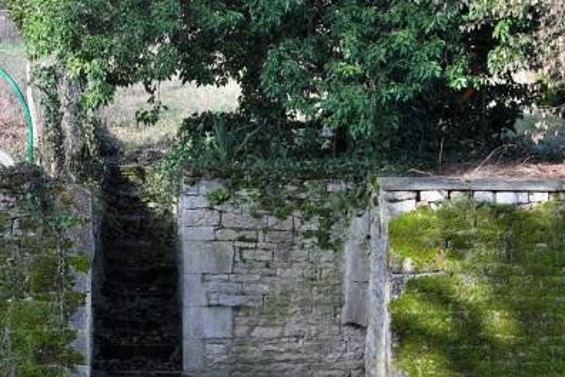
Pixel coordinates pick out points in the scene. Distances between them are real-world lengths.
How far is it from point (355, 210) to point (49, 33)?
340 cm

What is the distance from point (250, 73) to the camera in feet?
34.0

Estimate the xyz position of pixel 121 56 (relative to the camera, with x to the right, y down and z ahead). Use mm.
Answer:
(-1518, -1247, 9367)

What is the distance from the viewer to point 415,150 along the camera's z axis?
10.3 metres

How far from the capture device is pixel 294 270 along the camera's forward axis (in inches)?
372

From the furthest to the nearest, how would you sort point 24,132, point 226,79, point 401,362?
point 24,132 → point 226,79 → point 401,362

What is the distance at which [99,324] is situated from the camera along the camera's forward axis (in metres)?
10.3

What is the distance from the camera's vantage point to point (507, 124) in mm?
10980

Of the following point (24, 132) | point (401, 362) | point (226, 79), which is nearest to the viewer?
point (401, 362)

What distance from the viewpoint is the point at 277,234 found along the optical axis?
30.8 feet

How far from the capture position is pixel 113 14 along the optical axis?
373 inches

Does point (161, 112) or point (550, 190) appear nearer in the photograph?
point (550, 190)

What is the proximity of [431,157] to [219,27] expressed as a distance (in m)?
2.54

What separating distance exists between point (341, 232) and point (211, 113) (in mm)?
2122

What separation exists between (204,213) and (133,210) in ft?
7.97

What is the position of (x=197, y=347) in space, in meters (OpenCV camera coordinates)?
(-0.82, 1.54, 9.52)

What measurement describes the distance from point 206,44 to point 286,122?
3.92ft

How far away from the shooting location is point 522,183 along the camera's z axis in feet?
28.0

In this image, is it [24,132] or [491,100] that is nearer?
[491,100]

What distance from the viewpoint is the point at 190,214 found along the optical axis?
30.7 ft

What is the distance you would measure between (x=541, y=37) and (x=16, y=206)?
491cm

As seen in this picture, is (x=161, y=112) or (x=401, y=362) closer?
(x=401, y=362)

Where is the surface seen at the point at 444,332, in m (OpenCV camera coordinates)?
(1.38, 1.22, 8.40)
